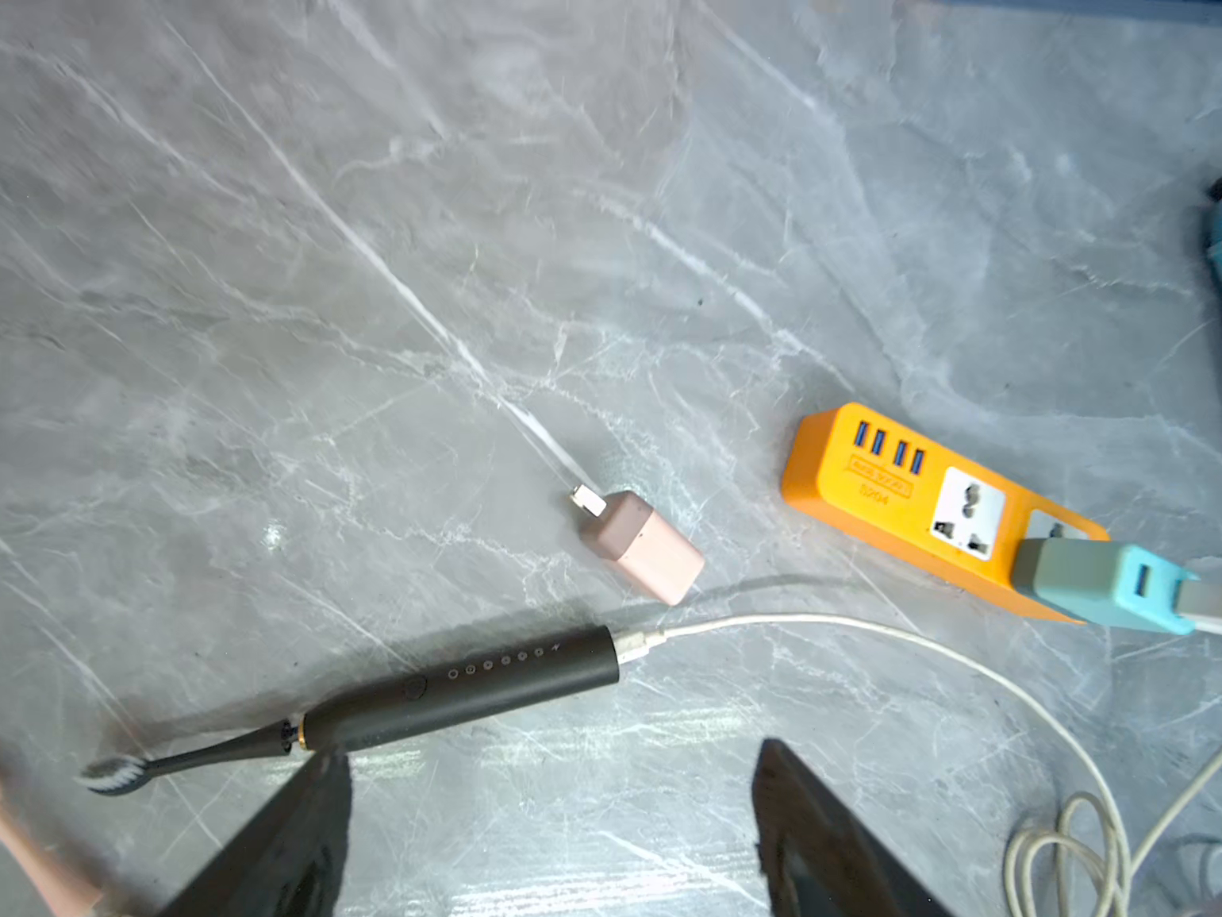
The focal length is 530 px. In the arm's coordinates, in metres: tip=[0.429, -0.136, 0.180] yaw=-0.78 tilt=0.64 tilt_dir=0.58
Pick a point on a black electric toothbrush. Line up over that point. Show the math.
Black electric toothbrush: at (470, 687)
Spot straight below the gripper: (506, 638)
Error right in the image ≈ -0.016 m
Error up in the image ≈ -0.016 m
Image right, in the arm's axes = (cos(yaw), sin(yaw)) = (cos(-0.78), sin(-0.78)) = (0.711, -0.703)
Image up, in the arm's axes = (-sin(yaw), cos(yaw)) = (0.703, 0.711)
Move = error right · image right + error up · image up = -0.016 · (0.711, -0.703) + (-0.016) · (0.703, 0.711) = (-0.023, 0.000) m
Goal = tip + move = (0.429, -0.136) + (-0.023, 0.000) = (0.406, -0.136) m
Length of the move = √((-0.023)² + 0.000²) = 0.023 m
Lined up to begin with (within 0.02 m)? 0.023 ≥ 0.02, so no
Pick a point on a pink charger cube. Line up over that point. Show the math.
Pink charger cube: at (644, 548)
Spot straight below the gripper: (506, 638)
Error right in the image ≈ 0.055 m
Error up in the image ≈ 0.038 m
Image right, in the arm's axes = (cos(yaw), sin(yaw)) = (cos(-0.78), sin(-0.78)) = (0.711, -0.703)
Image up, in the arm's axes = (-sin(yaw), cos(yaw)) = (0.703, 0.711)
Move = error right · image right + error up · image up = 0.055 · (0.711, -0.703) + 0.038 · (0.703, 0.711) = (0.066, -0.012) m
Goal = tip + move = (0.429, -0.136) + (0.066, -0.012) = (0.495, -0.148) m
Length of the move = √(0.066² + (-0.012)²) = 0.067 m
Lined up to begin with (within 0.02 m)? 0.067 ≥ 0.02, so no
